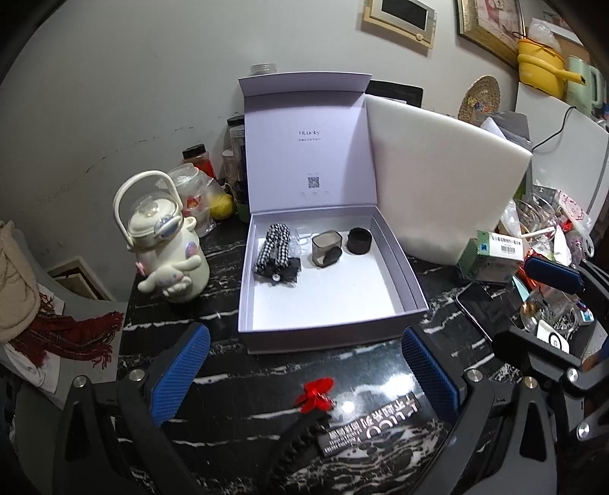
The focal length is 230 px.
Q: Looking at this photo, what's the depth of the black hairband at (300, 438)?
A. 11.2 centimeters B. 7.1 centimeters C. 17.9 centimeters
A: C
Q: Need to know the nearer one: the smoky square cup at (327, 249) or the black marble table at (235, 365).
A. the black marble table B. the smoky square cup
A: A
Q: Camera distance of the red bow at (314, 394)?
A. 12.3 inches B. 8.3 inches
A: B
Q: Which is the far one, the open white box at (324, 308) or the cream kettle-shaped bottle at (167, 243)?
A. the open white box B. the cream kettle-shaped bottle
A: A
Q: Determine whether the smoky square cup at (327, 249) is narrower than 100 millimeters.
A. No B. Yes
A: B
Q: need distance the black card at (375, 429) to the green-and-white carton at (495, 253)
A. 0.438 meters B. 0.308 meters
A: B
